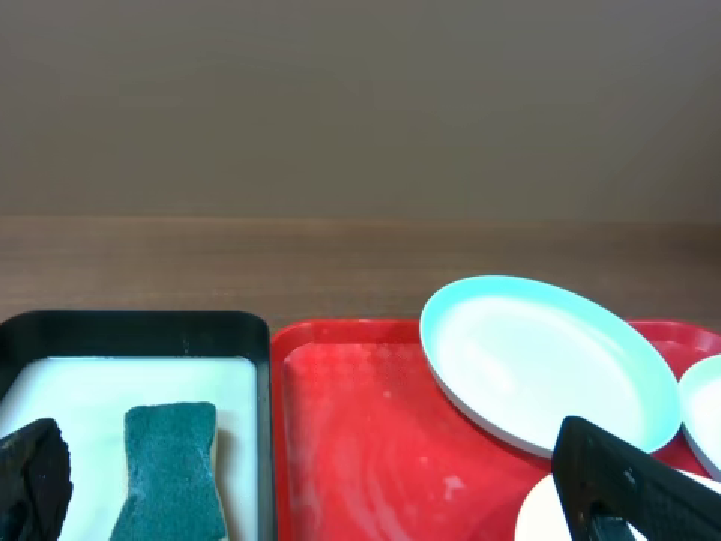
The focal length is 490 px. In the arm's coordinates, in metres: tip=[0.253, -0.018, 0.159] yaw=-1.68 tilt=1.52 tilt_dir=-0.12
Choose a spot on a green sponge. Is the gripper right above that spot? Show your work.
Green sponge: pixel (171, 504)
Going straight down, the gripper lands: below the image
Offset right in the image ≈ -0.057 m
Offset up in the image ≈ 0.084 m
Image right, in the arm's axes = (cos(yaw), sin(yaw)) = (cos(-1.68), sin(-1.68)) = (-0.109, -0.994)
Image up, in the arm's axes = (-sin(yaw), cos(yaw)) = (0.994, -0.109)
Move = offset right × image right + offset up × image up = -0.057 × (-0.109, -0.994) + 0.084 × (0.994, -0.109) = (0.090, 0.048) m
Target = tip + move = (0.253, -0.018) + (0.090, 0.048) = (0.343, 0.030) m
Distance to move = √(0.090² + 0.048²) = 0.102 m
Lined up (within 0.02 m)? 0.102 ≥ 0.02, so no
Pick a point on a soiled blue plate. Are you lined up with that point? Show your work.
Soiled blue plate: pixel (539, 359)
Going straight down, the gripper lands: below the image
Offset right in the image ≈ 0.196 m
Offset up in the image ≈ 0.239 m
Image right, in the arm's axes = (cos(yaw), sin(yaw)) = (cos(-1.68), sin(-1.68)) = (-0.109, -0.994)
Image up, in the arm's axes = (-sin(yaw), cos(yaw)) = (0.994, -0.109)
Move = offset right × image right + offset up × image up = 0.196 × (-0.109, -0.994) + 0.239 × (0.994, -0.109) = (0.216, -0.221) m
Target = tip + move = (0.253, -0.018) + (0.216, -0.221) = (0.469, -0.239) m
Distance to move = √(0.216² + (-0.221)²) = 0.309 m
Lined up (within 0.02 m)? 0.309 ≥ 0.02, so no
